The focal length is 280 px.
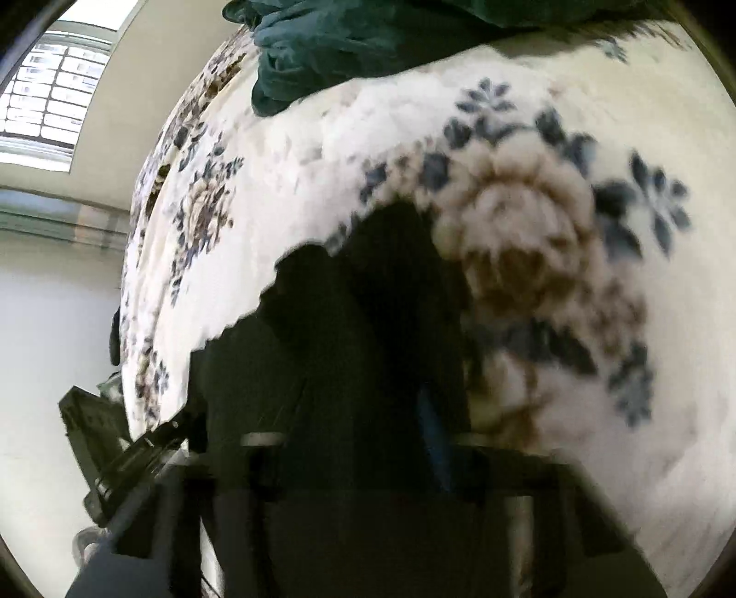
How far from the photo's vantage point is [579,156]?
0.350 feet

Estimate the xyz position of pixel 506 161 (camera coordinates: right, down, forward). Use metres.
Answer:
(0.080, -0.087, 0.132)

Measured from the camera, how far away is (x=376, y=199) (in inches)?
7.15

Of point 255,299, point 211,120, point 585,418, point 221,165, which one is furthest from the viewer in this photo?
point 211,120

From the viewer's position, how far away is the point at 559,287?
120 millimetres

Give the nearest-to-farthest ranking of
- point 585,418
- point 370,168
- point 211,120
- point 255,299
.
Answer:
1. point 585,418
2. point 370,168
3. point 255,299
4. point 211,120

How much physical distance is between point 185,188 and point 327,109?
323 millimetres

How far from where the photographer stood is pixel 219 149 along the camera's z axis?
1.075 feet

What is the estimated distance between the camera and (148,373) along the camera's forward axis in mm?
412

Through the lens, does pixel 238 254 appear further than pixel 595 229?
Yes

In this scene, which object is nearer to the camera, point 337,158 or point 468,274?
point 468,274

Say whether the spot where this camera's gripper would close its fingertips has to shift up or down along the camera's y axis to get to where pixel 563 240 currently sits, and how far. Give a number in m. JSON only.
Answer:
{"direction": "up", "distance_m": 0.074}

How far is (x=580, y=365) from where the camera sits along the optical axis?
4.38 inches

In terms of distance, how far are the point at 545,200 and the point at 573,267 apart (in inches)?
1.55

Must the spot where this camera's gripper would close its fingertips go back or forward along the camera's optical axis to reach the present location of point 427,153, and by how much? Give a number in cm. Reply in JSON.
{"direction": "forward", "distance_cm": 3.2}

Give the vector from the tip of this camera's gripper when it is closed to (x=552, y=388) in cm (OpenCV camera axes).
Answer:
(9.3, 0.2, -1.0)

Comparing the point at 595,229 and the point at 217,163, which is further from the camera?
the point at 217,163

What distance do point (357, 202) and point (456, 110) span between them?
0.324 ft

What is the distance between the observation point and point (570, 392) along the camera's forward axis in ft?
0.37

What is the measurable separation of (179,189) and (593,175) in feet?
1.89

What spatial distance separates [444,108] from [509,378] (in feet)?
0.59

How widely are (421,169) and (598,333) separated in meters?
0.14

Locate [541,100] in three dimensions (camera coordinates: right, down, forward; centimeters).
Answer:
(11.1, -13.5, 11.6)

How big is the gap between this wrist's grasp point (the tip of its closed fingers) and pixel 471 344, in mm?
61

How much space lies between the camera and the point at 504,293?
0.14 metres

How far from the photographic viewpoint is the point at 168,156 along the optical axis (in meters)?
0.46

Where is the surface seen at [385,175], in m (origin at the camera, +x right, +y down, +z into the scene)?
(0.012, -0.095, 0.178)
